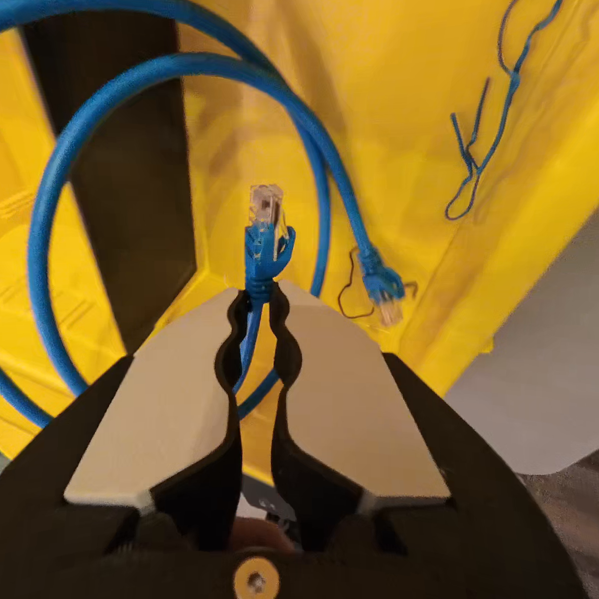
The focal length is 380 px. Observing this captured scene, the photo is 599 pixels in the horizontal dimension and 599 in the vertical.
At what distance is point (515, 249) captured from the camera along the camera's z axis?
11.8 centimetres

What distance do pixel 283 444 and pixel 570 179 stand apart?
0.310ft

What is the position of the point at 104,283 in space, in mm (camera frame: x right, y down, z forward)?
(-82, -7, 152)

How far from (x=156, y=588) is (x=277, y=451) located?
0.035 metres

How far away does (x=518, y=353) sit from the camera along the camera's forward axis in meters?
0.204

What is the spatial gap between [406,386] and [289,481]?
3.4 centimetres

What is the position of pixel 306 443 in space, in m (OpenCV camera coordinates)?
(0.001, 0.027, 0.071)

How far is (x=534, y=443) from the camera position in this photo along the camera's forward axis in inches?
9.55

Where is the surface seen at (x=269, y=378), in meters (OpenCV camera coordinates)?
(-0.013, 0.032, 0.153)

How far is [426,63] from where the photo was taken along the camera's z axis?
13.7 cm

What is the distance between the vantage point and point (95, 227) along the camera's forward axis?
0.136 meters

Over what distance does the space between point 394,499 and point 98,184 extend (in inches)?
5.29

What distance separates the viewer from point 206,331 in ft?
0.326

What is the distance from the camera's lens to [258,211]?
4.71 inches

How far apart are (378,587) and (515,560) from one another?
23mm

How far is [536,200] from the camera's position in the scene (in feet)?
0.354

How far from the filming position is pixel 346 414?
0.078 metres
